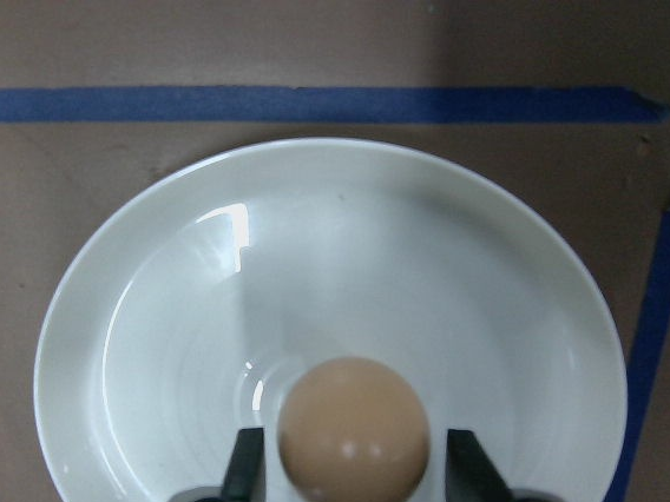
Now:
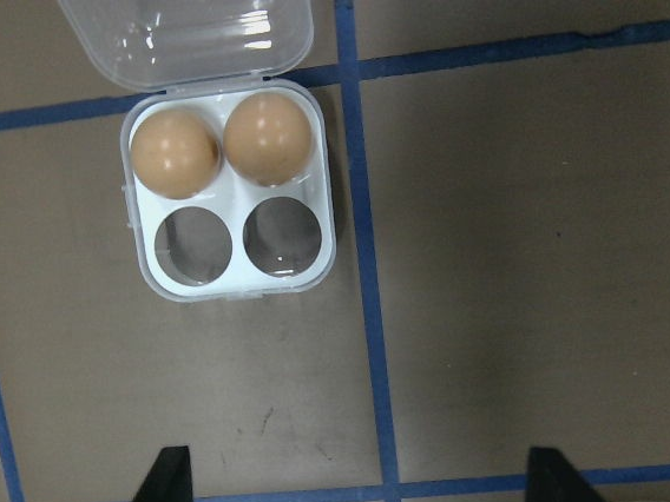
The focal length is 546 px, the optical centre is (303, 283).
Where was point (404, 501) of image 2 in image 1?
out of view
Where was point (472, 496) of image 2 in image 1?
[44, 131]
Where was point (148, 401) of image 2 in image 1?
out of view
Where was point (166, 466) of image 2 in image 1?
on the gripper
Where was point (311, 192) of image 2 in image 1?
out of view
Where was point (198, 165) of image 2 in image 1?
out of view
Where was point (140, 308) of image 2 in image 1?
out of view
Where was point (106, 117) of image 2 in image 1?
out of view
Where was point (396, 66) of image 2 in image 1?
out of view
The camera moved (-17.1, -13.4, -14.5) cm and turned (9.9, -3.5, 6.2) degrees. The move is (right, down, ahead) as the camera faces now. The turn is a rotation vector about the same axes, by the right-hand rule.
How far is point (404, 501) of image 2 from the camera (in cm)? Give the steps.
Match in image 1: out of view, so can't triangulate
Depth ≈ 32.5 cm
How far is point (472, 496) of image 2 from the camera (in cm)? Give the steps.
Match in image 1: (44, 131)
Lens distortion: small
With the camera's turn undone = (44, 131) rotated by (-9.9, 3.5, -6.2) degrees = (81, 257)
Parallax in x = 81 - 472 = -391 px
Pixels from centre = 81 - 303 = -222 px
Depth = (focal length * move right - pixels from centre * move ahead) / parallax = (546 * (-17.1) - (-222) * (-14.5)) / (-391) = (-9336.6 - 3219) / (-391) = -12555.6 / (-391) = 32.1 cm
